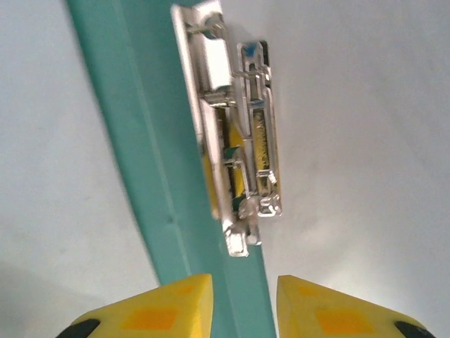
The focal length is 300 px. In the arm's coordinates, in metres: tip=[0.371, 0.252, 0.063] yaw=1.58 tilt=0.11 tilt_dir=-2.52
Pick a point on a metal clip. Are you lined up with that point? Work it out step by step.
Metal clip: at (235, 136)
Where the gripper would land: (250, 224)
Error right in the image ≈ -0.007 m
Error up in the image ≈ 0.039 m
Image right, in the arm's axes = (cos(yaw), sin(yaw)) = (cos(1.58), sin(1.58)) = (-0.009, 1.000)
Image up, in the arm's axes = (-sin(yaw), cos(yaw)) = (-1.000, -0.009)
Move = error right * image right + error up * image up = -0.007 * (-0.009, 1.000) + 0.039 * (-1.000, -0.009) = (-0.039, -0.007) m
New position = tip + move = (0.371, 0.252) + (-0.039, -0.007) = (0.332, 0.245) m
Distance to move = sqrt((-0.039)^2 + (-0.007)^2) = 0.040 m
Lined up (within 0.02 m)? 0.040 >= 0.02, so no
